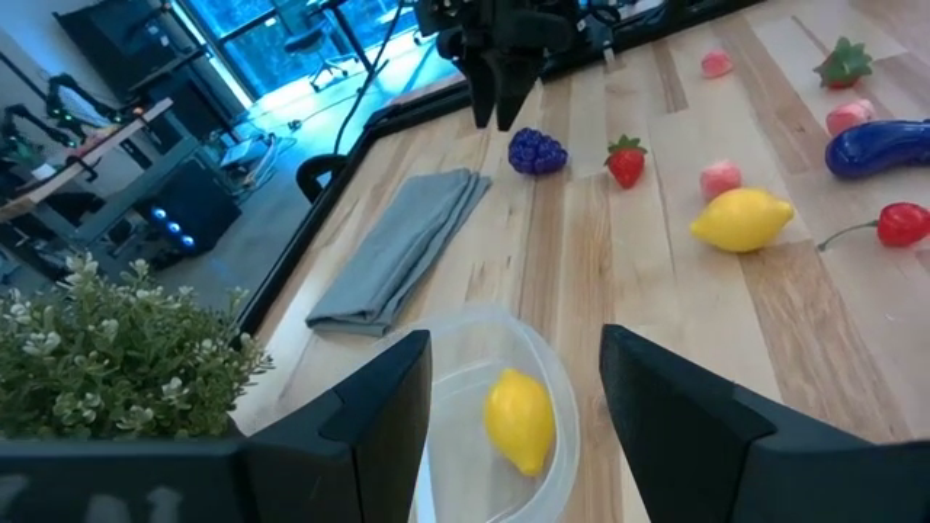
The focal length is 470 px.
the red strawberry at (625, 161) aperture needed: 3.6 cm
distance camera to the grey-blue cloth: 44.8 cm
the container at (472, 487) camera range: 29.2 cm
